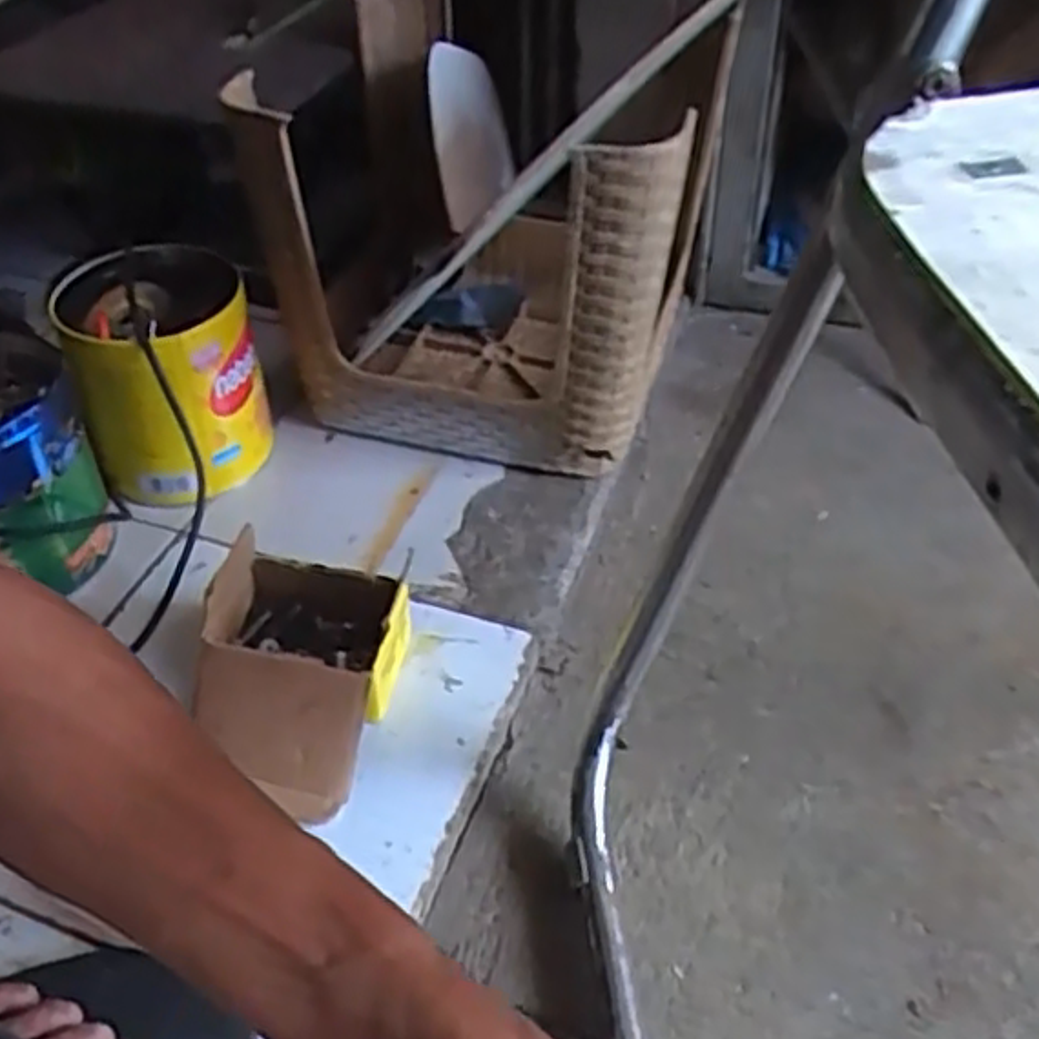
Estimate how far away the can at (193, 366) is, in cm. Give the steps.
Opposite edges: (131, 248), (216, 496)
Physical span ≈ 20.5 cm
Apparent span = √((216 - 131)² + (496 - 248)²) = 262 px
Focal length ≈ 1050 px
Depth = focal length · physical span / apparent span = 1050 · 20.5 / 262 = 82.2 cm
